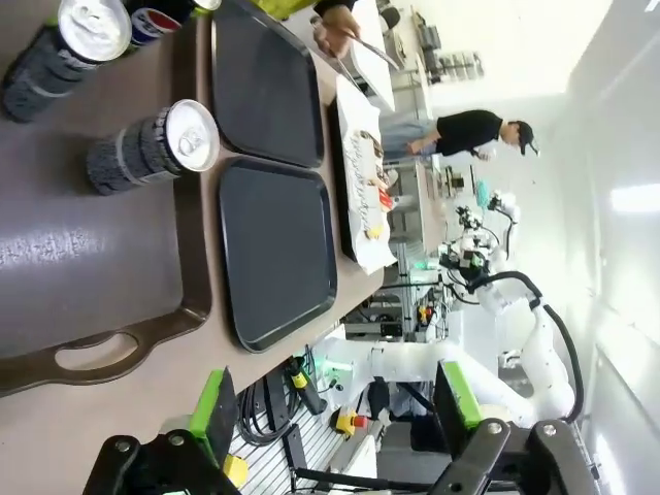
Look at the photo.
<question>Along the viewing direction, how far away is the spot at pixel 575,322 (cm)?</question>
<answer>Approx. 425.5 cm.</answer>
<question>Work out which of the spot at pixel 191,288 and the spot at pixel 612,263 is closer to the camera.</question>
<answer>The spot at pixel 191,288.</answer>
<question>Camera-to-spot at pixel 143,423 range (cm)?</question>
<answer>Approx. 30.7 cm.</answer>
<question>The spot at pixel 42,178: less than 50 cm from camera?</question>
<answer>Yep.</answer>
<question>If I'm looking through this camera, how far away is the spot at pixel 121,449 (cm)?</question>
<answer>Approx. 10.1 cm.</answer>
